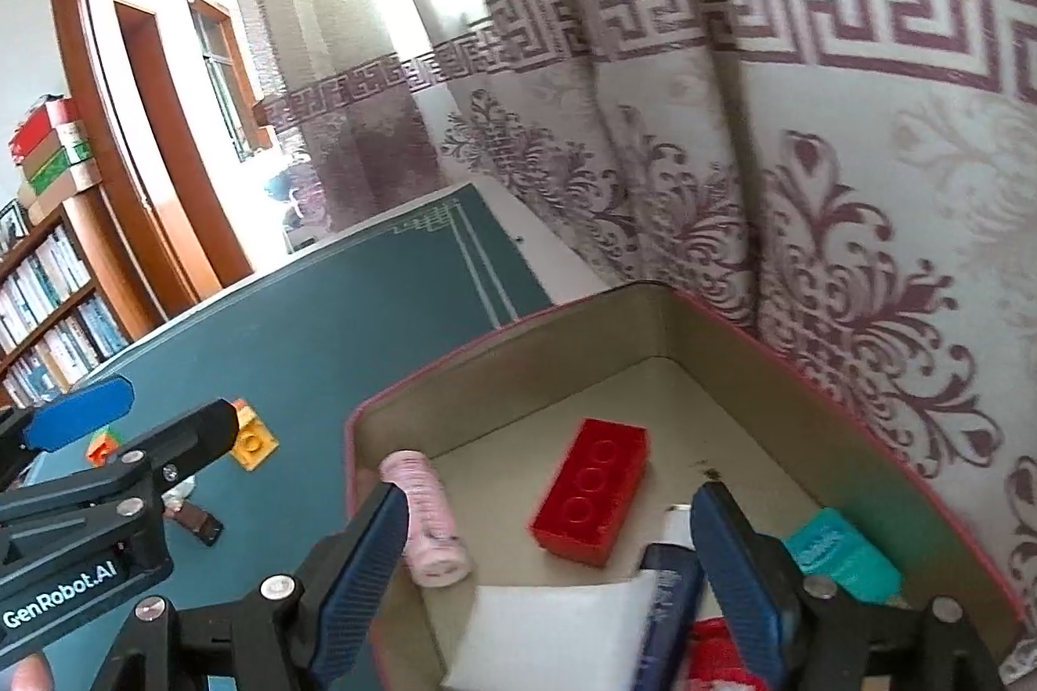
1. Between the red box at 577,523 and the dark blue lotion bottle, which is at greater depth?
That would be the red box.
2. is the red box at 577,523 over 2.3 in wide
no
